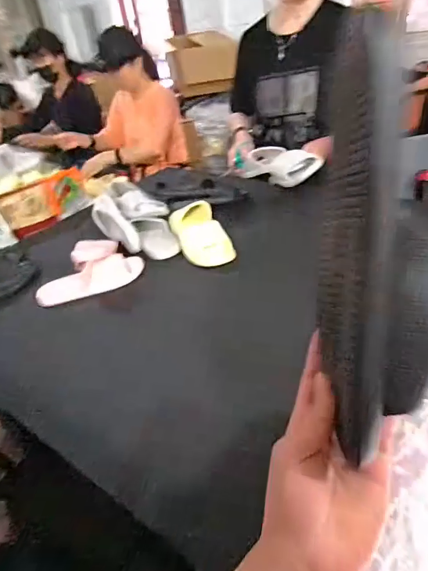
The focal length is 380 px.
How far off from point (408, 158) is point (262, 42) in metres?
0.906

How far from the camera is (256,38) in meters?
1.116

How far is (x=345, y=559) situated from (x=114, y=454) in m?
0.736

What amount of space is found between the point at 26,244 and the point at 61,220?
15.1cm

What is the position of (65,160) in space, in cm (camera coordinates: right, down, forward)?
(-67.2, -57.7, 173.0)

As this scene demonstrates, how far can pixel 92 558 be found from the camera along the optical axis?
71.9 centimetres

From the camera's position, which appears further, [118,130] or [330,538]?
[118,130]

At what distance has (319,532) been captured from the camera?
23.6 centimetres

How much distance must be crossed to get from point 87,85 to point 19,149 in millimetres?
881

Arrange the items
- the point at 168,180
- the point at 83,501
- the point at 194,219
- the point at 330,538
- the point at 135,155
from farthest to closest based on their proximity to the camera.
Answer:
the point at 135,155, the point at 168,180, the point at 194,219, the point at 83,501, the point at 330,538

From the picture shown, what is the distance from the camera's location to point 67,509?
76.9 centimetres

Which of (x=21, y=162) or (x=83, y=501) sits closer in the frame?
(x=83, y=501)

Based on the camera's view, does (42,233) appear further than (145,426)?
Yes

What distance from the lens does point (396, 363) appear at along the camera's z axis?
0.665 ft

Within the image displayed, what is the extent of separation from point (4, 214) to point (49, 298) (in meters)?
0.466

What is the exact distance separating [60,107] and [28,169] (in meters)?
0.847

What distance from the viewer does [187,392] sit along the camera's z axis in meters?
0.968

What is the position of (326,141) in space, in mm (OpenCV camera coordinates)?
(404, -522, 1302)

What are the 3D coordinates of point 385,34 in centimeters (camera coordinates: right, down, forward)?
(85.9, -125.7, 174.9)

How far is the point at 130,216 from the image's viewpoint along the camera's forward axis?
3.445ft

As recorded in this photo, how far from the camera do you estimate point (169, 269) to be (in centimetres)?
95.0

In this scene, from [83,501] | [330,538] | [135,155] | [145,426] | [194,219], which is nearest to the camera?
[330,538]

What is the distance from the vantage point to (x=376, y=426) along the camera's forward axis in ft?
0.685
